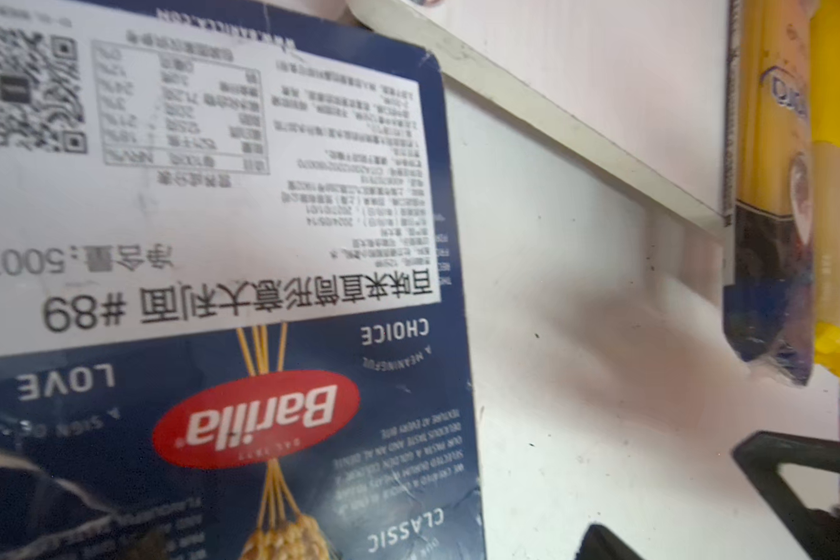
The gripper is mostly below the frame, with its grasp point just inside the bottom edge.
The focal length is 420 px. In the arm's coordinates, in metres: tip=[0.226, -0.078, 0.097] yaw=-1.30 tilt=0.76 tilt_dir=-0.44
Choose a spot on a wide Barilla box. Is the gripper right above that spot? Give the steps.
Wide Barilla box: at (134, 170)
Spot straight below the gripper: (330, 525)
Error right in the image ≈ -0.049 m
Error up in the image ≈ 0.079 m
Image right, in the arm's axes = (cos(yaw), sin(yaw)) = (cos(-1.30), sin(-1.30)) = (0.267, -0.964)
Image up, in the arm's axes = (-sin(yaw), cos(yaw)) = (0.964, 0.267)
Move = error right · image right + error up · image up = -0.049 · (0.267, -0.964) + 0.079 · (0.964, 0.267) = (0.063, 0.068) m
Target = tip + move = (0.226, -0.078) + (0.063, 0.068) = (0.289, -0.010) m
Distance to move = √(0.063² + 0.068²) = 0.093 m
Lined up (within 0.02 m)? 0.093 ≥ 0.02, so no
